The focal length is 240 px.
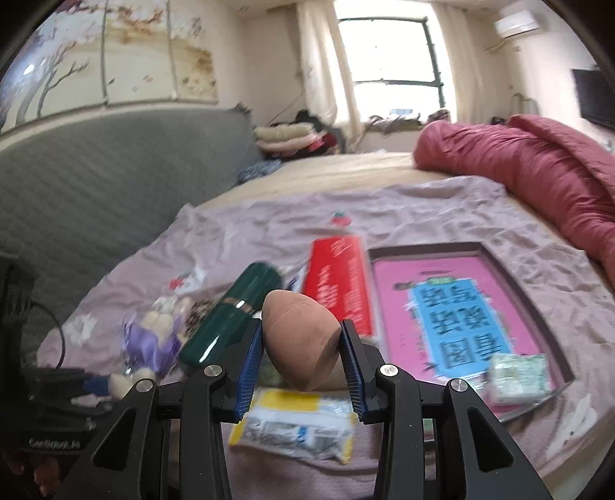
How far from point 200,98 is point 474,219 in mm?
1910

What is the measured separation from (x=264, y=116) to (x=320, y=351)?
117.82 inches

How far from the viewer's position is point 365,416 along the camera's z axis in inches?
2.48

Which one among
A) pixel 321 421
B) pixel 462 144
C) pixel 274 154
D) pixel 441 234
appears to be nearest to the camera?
pixel 321 421

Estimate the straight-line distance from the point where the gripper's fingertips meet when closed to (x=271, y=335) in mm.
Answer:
32

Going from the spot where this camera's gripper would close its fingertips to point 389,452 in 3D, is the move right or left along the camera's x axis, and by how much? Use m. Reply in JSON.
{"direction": "right", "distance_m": 0.020}

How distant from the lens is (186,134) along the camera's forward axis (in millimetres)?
1006

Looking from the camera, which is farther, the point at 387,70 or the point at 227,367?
the point at 387,70

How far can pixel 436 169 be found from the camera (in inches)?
37.93

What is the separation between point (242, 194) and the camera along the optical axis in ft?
3.418

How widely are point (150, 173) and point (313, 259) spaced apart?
884mm

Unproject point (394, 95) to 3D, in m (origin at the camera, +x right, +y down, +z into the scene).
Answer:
(1.370, -2.499, 2.712)

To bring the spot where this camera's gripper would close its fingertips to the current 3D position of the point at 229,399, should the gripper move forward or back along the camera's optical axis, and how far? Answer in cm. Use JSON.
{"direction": "back", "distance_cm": 6.3}

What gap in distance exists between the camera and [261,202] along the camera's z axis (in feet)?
2.592

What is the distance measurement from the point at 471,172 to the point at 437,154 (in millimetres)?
193

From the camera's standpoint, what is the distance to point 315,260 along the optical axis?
28.7 cm

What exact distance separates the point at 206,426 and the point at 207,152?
1.407m

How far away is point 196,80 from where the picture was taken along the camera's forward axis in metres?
1.269

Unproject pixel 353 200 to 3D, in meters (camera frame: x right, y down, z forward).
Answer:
(0.151, -0.188, 0.689)

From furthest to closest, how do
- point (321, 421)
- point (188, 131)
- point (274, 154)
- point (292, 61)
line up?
point (292, 61) → point (274, 154) → point (188, 131) → point (321, 421)

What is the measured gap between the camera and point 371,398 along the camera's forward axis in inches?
2.64

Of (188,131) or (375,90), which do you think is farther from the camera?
(375,90)

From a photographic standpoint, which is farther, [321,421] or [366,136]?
[366,136]

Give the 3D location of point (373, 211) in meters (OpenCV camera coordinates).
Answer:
(0.181, -0.134, 0.590)

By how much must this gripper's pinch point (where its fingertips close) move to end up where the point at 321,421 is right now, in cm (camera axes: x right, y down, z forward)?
(1.6, 10.7, 5.1)

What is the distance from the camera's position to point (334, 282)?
0.796ft

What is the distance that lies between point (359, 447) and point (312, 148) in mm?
2045
